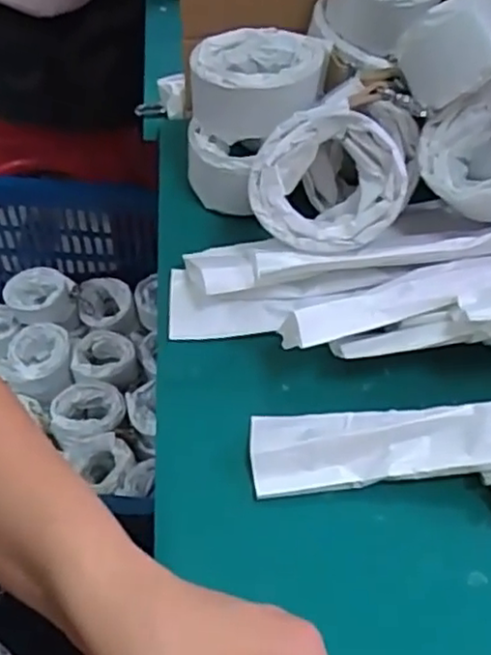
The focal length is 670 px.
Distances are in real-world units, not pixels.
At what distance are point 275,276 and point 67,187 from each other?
0.647 meters

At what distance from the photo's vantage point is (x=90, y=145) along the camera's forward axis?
993mm

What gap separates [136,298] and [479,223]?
70.2cm

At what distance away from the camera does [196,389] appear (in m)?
0.448

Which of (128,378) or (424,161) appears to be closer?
(424,161)

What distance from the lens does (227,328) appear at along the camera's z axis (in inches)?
18.12

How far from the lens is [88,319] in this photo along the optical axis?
1103 millimetres

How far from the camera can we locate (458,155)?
46.2cm

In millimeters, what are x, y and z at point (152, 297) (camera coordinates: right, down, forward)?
(-151, -50, 1083)

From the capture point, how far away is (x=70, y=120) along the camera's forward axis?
3.132ft

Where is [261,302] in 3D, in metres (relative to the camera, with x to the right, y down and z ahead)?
(0.011, -0.018, 0.466)

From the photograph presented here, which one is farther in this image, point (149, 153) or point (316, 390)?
point (149, 153)

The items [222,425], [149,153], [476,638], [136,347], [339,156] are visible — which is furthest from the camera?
[136,347]

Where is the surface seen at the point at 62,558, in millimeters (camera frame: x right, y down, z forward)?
(-70, 88, 264)

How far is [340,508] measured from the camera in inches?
15.77

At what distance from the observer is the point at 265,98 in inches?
18.22

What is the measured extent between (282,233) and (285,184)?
0.034m

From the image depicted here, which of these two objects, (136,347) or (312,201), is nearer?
(312,201)

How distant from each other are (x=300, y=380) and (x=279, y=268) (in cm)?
7.5

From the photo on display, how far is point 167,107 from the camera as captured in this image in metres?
0.607

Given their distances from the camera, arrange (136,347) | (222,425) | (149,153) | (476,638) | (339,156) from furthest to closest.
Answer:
(136,347) > (149,153) > (339,156) > (222,425) > (476,638)

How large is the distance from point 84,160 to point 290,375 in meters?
0.702

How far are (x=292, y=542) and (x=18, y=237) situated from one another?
84.4 centimetres
